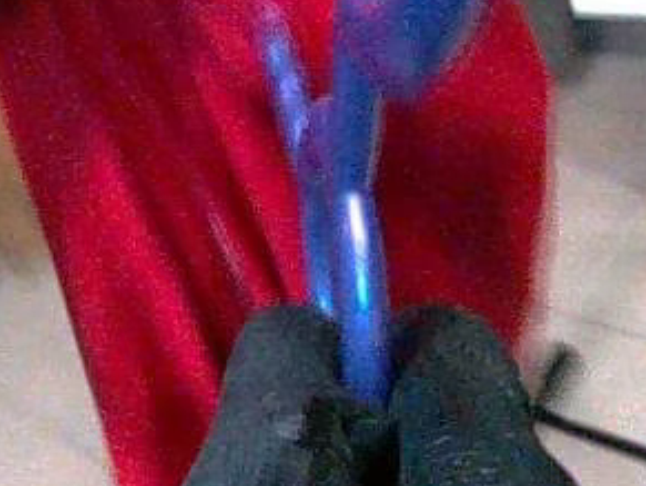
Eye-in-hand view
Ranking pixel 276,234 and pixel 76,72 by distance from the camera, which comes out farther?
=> pixel 76,72
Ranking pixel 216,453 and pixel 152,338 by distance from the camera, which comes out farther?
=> pixel 152,338
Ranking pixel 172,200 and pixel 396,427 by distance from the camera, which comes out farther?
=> pixel 172,200
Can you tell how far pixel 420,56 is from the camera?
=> 0.066 metres
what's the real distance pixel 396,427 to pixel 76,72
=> 0.106 metres
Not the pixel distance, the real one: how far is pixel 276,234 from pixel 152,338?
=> 0.027 metres
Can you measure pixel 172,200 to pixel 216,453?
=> 0.079 metres
